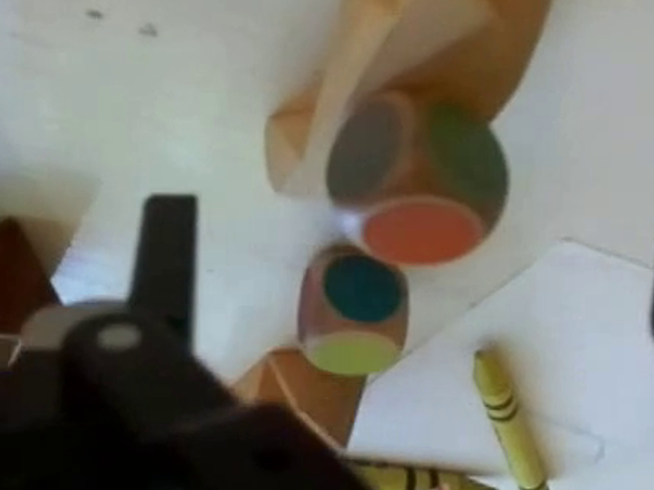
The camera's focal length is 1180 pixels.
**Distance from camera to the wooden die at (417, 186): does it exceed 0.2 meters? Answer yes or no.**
No

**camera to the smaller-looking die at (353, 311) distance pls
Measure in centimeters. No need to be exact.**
Approx. 22 centimeters

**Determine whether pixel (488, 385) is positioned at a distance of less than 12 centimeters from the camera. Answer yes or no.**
No

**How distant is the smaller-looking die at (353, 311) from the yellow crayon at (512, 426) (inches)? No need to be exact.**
Approx. 4 inches

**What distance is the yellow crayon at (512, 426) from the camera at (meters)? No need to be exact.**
Approx. 0.30 meters

